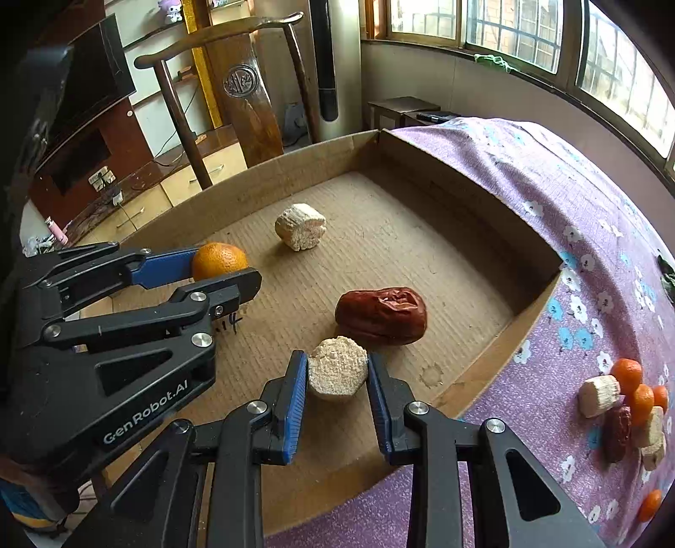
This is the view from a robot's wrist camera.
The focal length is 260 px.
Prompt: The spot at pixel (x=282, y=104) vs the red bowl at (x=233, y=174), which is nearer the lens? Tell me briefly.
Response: This photo doesn't show any red bowl.

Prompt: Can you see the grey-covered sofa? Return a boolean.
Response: false

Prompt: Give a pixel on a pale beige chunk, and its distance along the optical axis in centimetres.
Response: (x=336, y=373), 11.1cm

